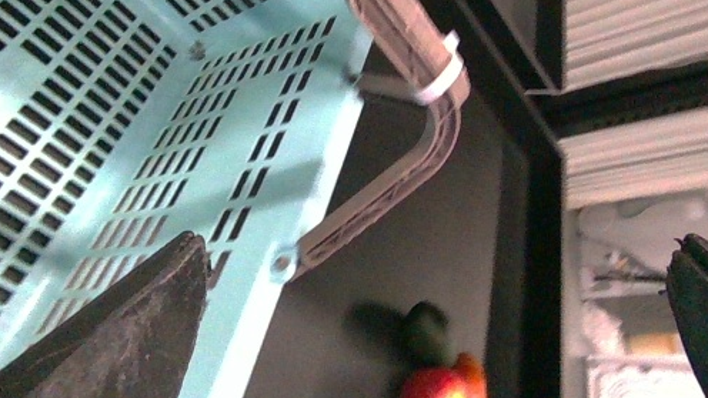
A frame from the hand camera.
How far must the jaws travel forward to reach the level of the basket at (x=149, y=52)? 14.7 in
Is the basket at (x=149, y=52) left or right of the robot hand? left
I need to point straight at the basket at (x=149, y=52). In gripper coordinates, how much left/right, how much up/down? left: 8.1 in and down: 4.5 in
